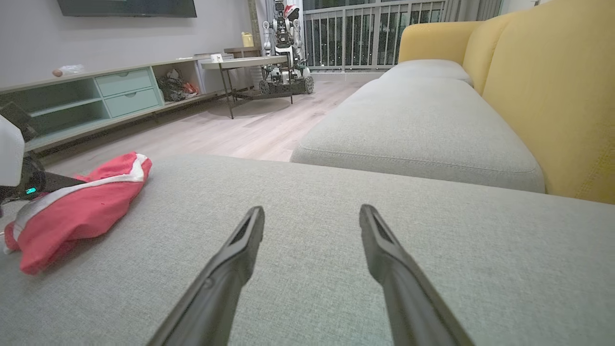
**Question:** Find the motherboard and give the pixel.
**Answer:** can't see any motherboard

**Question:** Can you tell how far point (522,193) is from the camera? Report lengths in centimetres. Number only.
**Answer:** 30.4

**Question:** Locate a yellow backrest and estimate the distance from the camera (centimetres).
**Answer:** (553,95), 49.9cm

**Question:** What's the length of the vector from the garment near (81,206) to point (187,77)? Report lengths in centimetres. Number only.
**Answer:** 261.7

